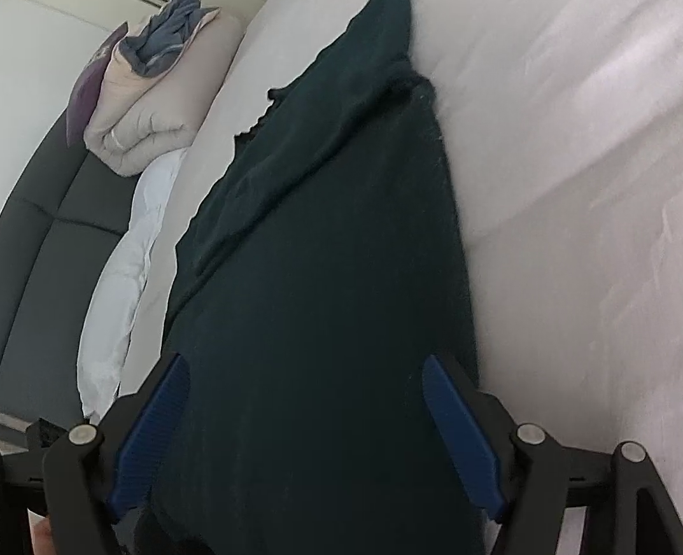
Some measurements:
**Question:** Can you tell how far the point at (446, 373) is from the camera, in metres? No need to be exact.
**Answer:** The point at (446, 373) sits about 0.10 metres away.

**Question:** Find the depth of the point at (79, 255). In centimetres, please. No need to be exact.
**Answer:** It's about 136 centimetres away.

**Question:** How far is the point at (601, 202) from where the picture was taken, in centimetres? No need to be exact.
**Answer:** The camera is 10 centimetres from the point at (601, 202).

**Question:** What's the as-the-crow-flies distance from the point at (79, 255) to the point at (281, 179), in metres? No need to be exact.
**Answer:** My estimate is 1.45 metres.

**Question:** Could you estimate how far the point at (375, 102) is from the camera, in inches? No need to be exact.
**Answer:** About 9 inches.

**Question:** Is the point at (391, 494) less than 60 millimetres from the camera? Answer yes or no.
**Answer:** No

